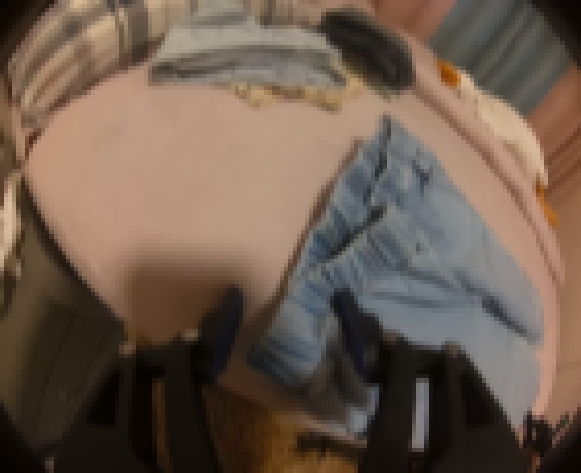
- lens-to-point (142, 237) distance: 11.1 centimetres
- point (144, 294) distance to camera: 10.0 centimetres
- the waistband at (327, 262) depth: 12.2 centimetres
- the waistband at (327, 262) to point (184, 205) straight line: 9.3 centimetres
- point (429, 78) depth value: 38.8 centimetres
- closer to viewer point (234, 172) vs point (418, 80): Point (234, 172)
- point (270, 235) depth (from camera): 13.7 centimetres
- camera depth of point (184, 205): 12.8 centimetres
